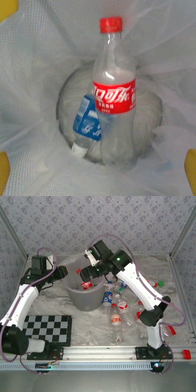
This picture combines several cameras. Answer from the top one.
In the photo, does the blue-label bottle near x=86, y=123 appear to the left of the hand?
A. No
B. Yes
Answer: B. Yes
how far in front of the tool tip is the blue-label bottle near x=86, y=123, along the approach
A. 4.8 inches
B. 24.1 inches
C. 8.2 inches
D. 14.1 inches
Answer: C. 8.2 inches
